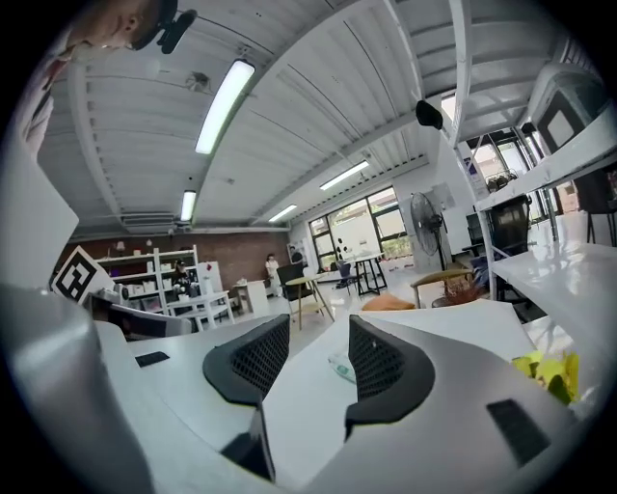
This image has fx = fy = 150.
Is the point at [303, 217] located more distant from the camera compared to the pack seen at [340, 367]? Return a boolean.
true

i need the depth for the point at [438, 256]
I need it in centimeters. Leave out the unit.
274.4

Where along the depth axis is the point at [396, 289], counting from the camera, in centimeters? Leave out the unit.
251.2

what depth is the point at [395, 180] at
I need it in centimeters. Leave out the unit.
364.5

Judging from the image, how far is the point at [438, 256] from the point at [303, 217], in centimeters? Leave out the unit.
422.4

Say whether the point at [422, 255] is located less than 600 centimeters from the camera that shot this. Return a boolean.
true

